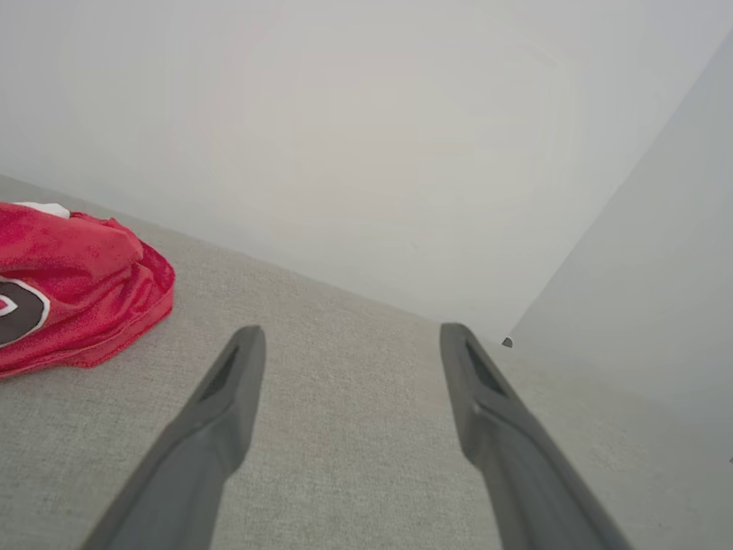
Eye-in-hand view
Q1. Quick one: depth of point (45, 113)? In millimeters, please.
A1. 513 mm, roughly.

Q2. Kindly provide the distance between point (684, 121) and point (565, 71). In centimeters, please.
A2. 26.1 cm

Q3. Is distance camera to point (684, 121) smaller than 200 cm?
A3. Yep.

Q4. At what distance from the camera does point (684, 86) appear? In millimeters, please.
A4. It's about 598 mm away.

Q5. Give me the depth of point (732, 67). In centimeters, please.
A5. Its depth is about 63.3 cm.

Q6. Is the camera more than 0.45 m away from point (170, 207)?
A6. Yep.

